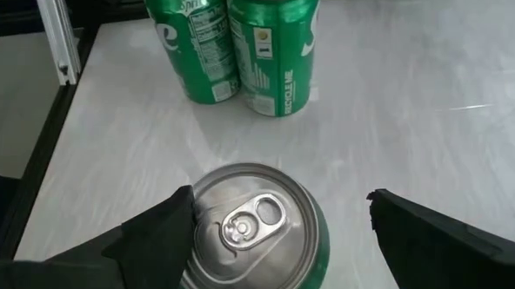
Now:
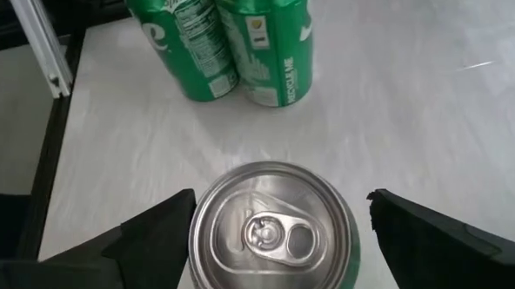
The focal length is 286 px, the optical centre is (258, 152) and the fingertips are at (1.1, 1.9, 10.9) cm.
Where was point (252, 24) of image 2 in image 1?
[259, 35]
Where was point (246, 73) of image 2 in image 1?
[248, 80]
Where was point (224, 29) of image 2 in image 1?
[233, 38]
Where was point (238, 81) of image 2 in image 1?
[240, 88]
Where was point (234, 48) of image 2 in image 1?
[239, 56]
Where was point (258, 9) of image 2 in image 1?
[266, 23]
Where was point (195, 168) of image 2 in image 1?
[186, 167]
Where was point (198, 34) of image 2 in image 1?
[208, 39]
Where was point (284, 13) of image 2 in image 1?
[288, 29]
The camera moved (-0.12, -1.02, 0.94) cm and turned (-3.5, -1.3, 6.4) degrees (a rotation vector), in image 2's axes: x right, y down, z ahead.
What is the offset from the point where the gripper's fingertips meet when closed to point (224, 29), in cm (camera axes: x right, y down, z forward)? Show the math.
In image 1: (233, 38)
Lens distortion: small
Corrected for the turn = (233, 38) rotated by (3.5, 1.3, -6.4) degrees = (225, 21)
Parallax in y = 21 - 29 = -8 px, too small to triangulate
Depth by eye ≈ 20.2 cm
Right of the camera = (x - centre x) * depth / focal length = (224 - 258) * 20.2 / 286 = -2.4 cm
Down from the camera = (y - centre y) * depth / focal length = (29 - 152) * 20.2 / 286 = -8.7 cm
From the fingertips = (right, down, depth) - fingertips = (-2.4, -8.7, 20.2) - (1.1, 1.9, 10.9) = (-3.5, -10.6, 9.3) cm
Between the fingers? no
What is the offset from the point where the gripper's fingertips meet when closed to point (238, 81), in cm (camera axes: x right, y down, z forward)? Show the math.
In image 1: (240, 88)
Lens distortion: small
Corrected for the turn = (240, 88) rotated by (3.5, 1.3, -6.4) degrees = (238, 72)
Parallax in y = 72 - 81 = -9 px, too small to triangulate
Depth by eye ≈ 26.8 cm
Right of the camera = (x - centre x) * depth / focal length = (238 - 258) * 26.8 / 286 = -1.9 cm
Down from the camera = (y - centre y) * depth / focal length = (81 - 152) * 26.8 / 286 = -6.7 cm
From the fingertips = (right, down, depth) - fingertips = (-1.9, -6.7, 26.8) - (1.1, 1.9, 10.9) = (-3.0, -8.6, 15.9) cm
Between the fingers? no
